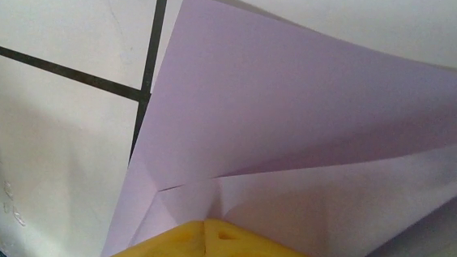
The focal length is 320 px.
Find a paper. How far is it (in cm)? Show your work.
Location: (259, 96)
Opposite edges: (143, 124), (432, 210)
Apparent size = sqrt((432 - 143)^2 + (210 - 124)^2) = 302 px
Real size ≈ 7.8 cm
Distance from the camera = focal length * real size / apparent size = 320 * 7.8 / 302 = 8.3 cm
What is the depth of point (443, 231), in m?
0.065
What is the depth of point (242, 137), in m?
0.083
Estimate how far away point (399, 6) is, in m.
0.067
